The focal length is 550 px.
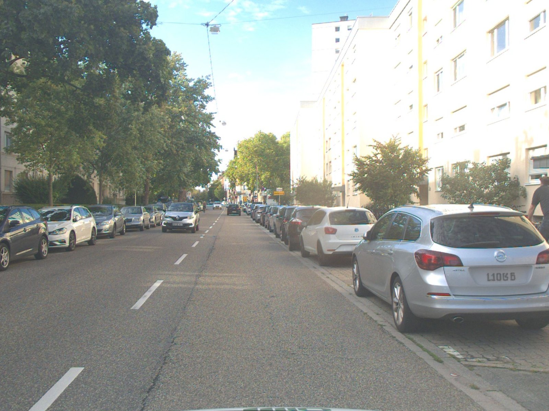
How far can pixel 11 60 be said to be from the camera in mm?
14294

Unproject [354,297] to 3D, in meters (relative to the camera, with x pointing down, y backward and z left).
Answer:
(1.47, -9.32, -1.34)

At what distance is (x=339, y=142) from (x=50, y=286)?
49.8m

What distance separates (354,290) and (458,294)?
4243 millimetres

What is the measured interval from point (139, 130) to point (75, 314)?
36.4 m

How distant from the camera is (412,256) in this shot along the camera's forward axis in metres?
6.51

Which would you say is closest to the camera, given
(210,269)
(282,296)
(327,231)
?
(282,296)

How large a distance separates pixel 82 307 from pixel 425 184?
32.2m

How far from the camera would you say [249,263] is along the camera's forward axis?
47.3 feet

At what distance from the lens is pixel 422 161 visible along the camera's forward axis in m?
31.9

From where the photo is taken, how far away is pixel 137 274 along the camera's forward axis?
38.5 ft

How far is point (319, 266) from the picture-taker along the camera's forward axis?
1397 cm

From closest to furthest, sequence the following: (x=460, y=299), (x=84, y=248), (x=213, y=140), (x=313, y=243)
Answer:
(x=460, y=299), (x=313, y=243), (x=84, y=248), (x=213, y=140)

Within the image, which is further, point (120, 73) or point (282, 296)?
point (120, 73)

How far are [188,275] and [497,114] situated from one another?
740 inches

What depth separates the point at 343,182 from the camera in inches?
2227

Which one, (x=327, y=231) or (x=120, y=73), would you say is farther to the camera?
(x=120, y=73)

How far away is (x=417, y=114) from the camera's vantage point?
123 ft

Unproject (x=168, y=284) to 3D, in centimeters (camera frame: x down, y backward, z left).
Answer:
(142, -1037, 200)

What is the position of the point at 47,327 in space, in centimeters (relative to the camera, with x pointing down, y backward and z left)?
(141, -664, 275)

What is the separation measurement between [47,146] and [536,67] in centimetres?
2457

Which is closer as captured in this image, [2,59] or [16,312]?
[16,312]

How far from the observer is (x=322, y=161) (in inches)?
2989
